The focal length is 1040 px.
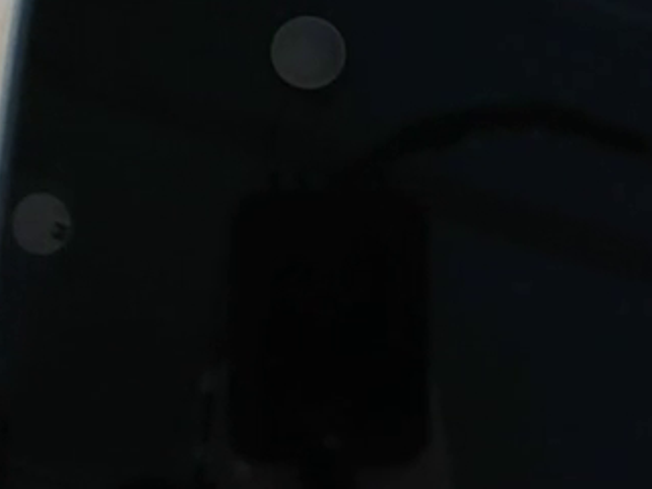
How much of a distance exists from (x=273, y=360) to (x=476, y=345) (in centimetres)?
2.0

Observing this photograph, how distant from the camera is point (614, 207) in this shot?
100 mm

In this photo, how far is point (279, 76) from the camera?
102 millimetres

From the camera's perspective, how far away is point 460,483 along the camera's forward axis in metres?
0.10

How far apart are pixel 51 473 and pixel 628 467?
57 mm

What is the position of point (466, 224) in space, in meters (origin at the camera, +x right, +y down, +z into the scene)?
(0.014, -0.002, 0.102)

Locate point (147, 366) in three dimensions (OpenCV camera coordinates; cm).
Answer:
(-1.7, 1.2, 10.0)

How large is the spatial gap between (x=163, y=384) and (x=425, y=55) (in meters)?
0.04

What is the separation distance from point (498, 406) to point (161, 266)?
0.117 feet

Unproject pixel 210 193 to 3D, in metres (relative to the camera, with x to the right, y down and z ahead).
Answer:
(-0.011, -0.005, 0.101)

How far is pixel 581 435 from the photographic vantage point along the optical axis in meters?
0.10

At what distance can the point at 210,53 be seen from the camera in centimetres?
10.2

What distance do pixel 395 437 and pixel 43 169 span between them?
0.04 m

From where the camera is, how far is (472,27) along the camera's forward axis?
4.00 inches

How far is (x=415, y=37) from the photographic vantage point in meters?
0.10

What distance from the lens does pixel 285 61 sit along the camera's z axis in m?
0.10

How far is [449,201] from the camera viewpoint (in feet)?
0.33
